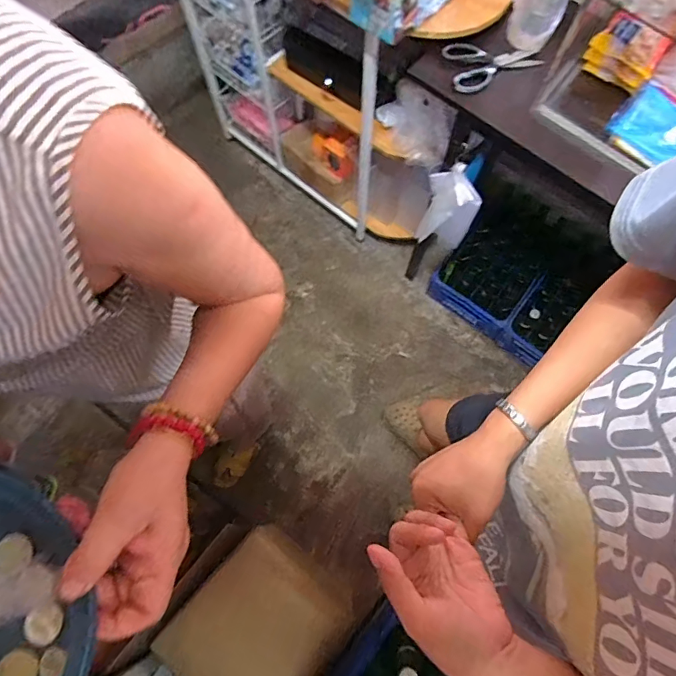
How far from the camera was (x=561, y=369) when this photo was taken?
0.410 m

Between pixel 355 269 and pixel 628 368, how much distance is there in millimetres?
1300

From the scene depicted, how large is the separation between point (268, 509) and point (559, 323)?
3.157 ft

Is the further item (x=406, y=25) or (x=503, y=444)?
(x=406, y=25)

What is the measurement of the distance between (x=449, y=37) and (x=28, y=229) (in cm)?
87.9

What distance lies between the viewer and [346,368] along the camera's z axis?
4.792ft

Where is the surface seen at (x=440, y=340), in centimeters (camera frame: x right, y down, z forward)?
(33.7, 0.8, 147.6)

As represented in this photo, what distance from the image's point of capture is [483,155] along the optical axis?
1381 millimetres

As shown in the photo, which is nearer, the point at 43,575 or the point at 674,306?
the point at 674,306

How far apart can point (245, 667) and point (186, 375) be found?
814mm

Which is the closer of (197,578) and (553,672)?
(553,672)

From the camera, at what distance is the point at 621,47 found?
2.678 feet

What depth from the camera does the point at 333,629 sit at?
0.970 metres

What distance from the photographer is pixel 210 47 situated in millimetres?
1435

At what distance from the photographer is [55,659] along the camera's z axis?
324 millimetres

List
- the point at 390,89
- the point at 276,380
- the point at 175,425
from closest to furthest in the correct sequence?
the point at 175,425 → the point at 390,89 → the point at 276,380

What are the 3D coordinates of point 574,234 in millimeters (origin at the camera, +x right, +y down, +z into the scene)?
(713, -309, 1340)

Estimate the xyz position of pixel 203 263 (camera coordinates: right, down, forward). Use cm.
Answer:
(-10.7, -6.1, 40.2)

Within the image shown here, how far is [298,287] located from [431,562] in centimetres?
122.8

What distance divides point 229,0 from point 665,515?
4.641ft

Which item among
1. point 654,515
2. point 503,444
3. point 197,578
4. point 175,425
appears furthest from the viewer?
point 197,578

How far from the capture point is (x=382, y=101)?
3.846 feet

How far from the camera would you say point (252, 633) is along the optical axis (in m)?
0.969
